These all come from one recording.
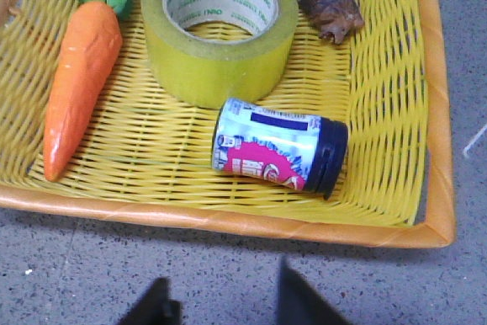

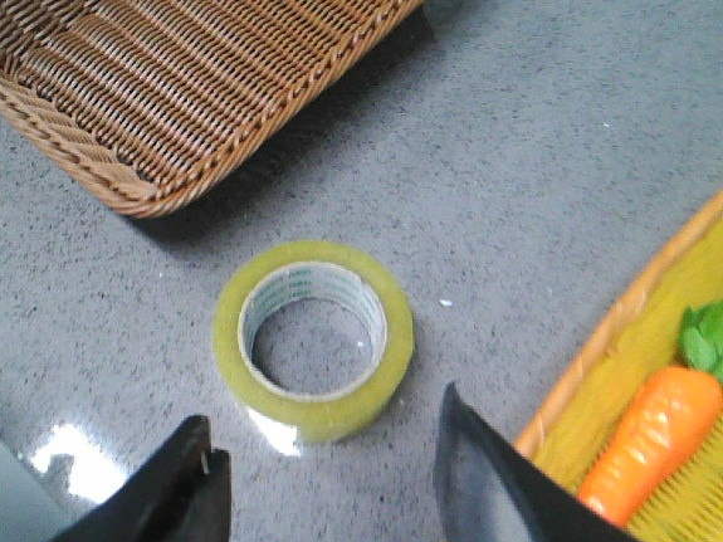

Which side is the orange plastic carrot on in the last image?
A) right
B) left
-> A
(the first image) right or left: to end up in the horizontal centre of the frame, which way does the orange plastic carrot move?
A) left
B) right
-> B
